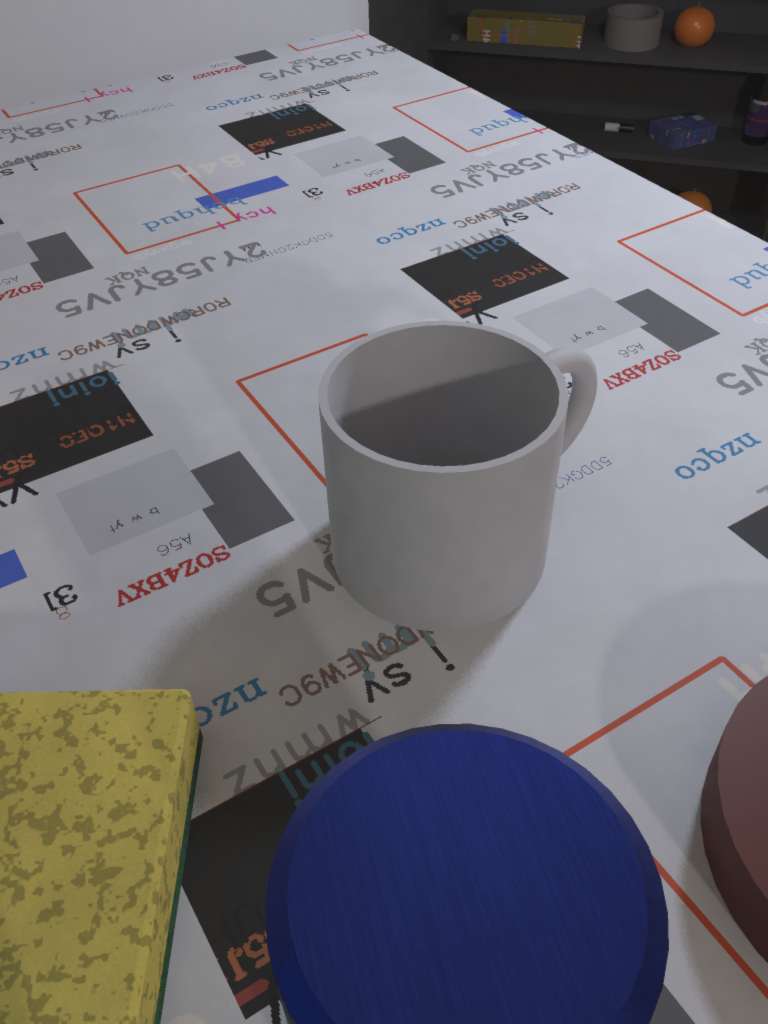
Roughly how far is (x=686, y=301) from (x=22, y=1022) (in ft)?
1.44

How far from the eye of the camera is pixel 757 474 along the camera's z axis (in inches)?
15.74

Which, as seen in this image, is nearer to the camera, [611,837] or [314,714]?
[611,837]

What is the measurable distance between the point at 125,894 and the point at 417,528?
138 millimetres

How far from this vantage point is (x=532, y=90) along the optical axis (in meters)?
1.76

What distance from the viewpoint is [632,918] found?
0.15 m

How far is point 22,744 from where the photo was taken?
0.28m

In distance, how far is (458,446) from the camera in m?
0.39

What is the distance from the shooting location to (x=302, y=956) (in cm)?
14.4

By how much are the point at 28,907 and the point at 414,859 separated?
14.3 cm

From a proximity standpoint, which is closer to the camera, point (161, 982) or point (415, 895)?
point (415, 895)

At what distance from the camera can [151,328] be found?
19.34 inches

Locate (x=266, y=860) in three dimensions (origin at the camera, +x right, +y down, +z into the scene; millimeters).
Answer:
(-36, 105, 282)

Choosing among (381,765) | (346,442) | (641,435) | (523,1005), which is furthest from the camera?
(641,435)

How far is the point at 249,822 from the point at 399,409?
166 millimetres

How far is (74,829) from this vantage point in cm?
26.2

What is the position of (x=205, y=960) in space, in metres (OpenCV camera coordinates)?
(-0.050, 0.126, 0.262)

